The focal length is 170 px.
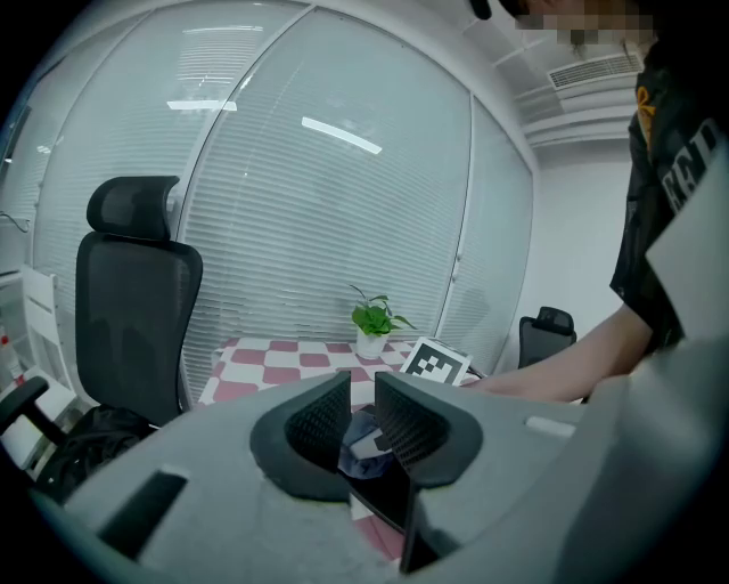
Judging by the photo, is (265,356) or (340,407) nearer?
(340,407)

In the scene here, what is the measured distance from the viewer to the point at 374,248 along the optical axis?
618 millimetres

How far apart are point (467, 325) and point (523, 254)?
97.5cm

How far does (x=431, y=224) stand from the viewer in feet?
2.299

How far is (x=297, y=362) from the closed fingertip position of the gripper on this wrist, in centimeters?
39.6

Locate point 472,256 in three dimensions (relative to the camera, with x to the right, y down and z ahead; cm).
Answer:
(59.1, -18.6, 84.8)

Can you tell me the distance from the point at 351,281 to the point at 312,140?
0.507 meters

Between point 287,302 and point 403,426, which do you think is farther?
point 287,302

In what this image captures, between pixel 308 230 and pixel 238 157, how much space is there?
33.1cm

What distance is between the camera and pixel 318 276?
22.03 inches

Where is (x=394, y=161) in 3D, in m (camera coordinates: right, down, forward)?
(0.118, -0.504, 0.578)

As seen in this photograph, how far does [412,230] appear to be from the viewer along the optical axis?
67.1 cm

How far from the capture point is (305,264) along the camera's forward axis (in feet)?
1.757

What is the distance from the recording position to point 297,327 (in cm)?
56.2

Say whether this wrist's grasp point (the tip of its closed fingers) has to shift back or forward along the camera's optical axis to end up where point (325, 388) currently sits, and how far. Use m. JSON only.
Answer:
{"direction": "back", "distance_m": 0.025}

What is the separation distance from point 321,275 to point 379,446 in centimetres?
49.2

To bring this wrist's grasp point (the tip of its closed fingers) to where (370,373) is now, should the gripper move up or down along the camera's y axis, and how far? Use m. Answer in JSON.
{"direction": "down", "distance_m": 0.182}

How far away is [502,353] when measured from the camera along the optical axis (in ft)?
4.350

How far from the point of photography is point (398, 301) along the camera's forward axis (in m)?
0.708

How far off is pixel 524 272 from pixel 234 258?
6.780ft

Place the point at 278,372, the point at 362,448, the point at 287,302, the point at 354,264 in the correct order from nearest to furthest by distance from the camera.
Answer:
the point at 362,448, the point at 278,372, the point at 287,302, the point at 354,264

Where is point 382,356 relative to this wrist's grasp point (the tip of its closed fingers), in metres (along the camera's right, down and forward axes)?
(0.052, 0.175, 0.454)

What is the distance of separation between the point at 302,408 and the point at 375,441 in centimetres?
17.3

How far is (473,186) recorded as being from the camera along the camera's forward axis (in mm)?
770

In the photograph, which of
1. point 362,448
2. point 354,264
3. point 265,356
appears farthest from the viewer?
point 354,264

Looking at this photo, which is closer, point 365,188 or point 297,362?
point 297,362

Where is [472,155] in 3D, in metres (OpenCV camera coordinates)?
(0.602, -0.753, 0.725)
